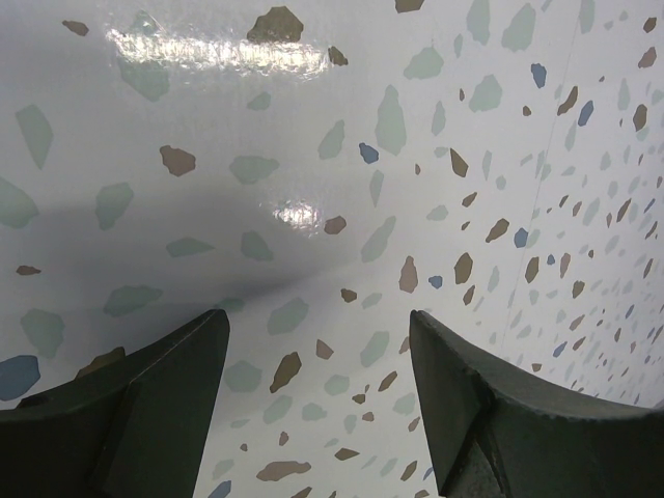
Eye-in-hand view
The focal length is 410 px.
> Which one's nearer, point x=225, y=256 or point x=575, y=171? Reply in plain English.
The nearer to the camera, of point x=225, y=256 and point x=575, y=171, is point x=225, y=256.
> Point x=276, y=311 — depth? Reply in plain English.
The distance between the lens and point x=276, y=311 is 16.4 cm.
> If I'm looking through this camera, how far away is point x=505, y=221? Reply in plain English.
From the lens, point x=505, y=221 is about 22.8 cm away.
